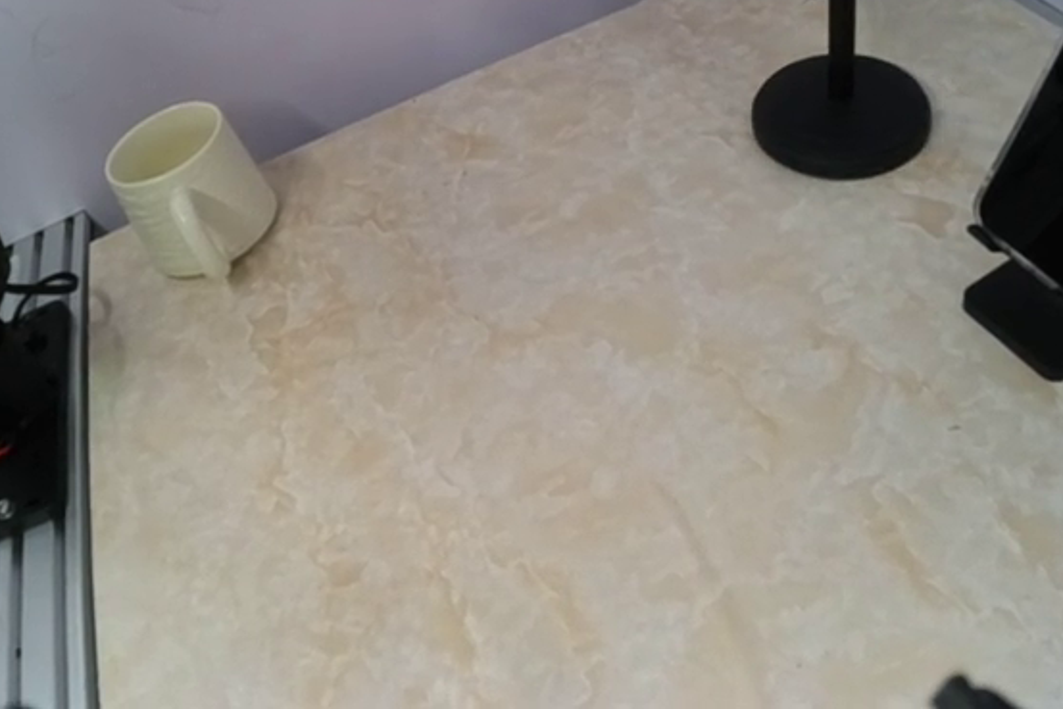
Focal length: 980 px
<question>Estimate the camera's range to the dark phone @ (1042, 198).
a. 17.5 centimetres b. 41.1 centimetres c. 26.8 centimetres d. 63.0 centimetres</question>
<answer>b</answer>
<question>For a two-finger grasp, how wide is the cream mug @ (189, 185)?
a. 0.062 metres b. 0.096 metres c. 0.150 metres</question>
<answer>b</answer>
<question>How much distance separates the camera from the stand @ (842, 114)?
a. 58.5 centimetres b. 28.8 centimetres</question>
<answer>a</answer>
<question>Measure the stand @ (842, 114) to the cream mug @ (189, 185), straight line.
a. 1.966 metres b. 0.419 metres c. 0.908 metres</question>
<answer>b</answer>
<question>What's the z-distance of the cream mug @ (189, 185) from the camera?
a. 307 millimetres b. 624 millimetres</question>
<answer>b</answer>
